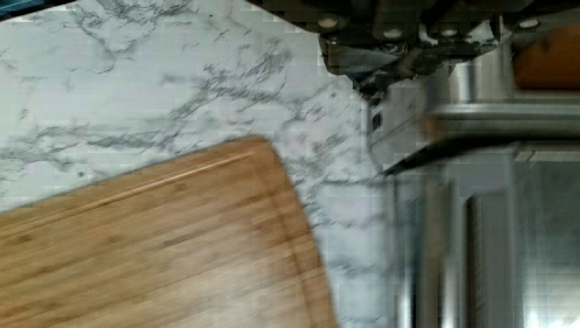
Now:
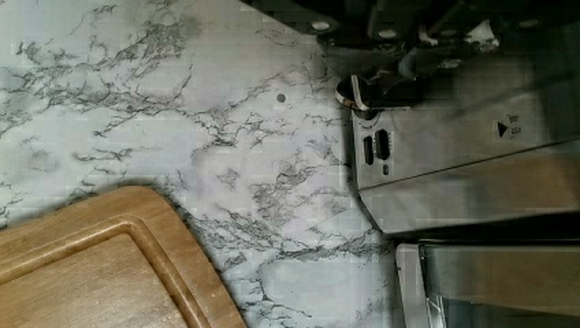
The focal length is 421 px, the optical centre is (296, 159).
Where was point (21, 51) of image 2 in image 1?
[205, 68]
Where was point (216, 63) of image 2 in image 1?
[299, 76]
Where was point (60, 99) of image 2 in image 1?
[222, 92]
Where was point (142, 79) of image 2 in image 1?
[261, 84]
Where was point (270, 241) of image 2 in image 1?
[319, 173]
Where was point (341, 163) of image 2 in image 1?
[364, 135]
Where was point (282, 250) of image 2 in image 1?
[325, 179]
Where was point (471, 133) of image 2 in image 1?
[400, 115]
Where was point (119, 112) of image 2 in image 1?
[249, 100]
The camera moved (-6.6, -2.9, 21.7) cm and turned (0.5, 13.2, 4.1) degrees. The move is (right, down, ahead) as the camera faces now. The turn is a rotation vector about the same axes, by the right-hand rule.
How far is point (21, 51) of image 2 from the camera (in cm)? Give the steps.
Same point in image 1: (205, 68)
Lens distortion: small
Corrected for the turn = (205, 68) rotated by (-0.5, -13.2, -4.1) degrees = (90, 75)
Parallax in x = 90 - 21 = 69 px
Pixels from centre = 90 - 296 = -206 px
Depth = (focal length × move right - pixels from centre × move ahead) / parallax = (421 × (-6.6) - (-206) × 21.7) / 69 = (-2778.6 - (-4470.2)) / 69 = 1691.6 / 69 = 24.5 cm
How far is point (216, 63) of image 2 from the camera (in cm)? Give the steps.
Same point in image 1: (299, 76)
Lens distortion: small
Corrected for the turn = (299, 76) rotated by (-0.5, -13.2, -4.1) degrees = (195, 81)
Parallax in x = 195 - 216 = -21 px
Pixels from centre = 195 - 296 = -101 px
Depth = (focal length × move right - pixels from centre × move ahead) / parallax = (421 × (-6.6) - (-101) × 21.7) / (-21) = (-2778.6 - (-2191.7)) / (-21) = -586.9 / (-21) = 27.9 cm
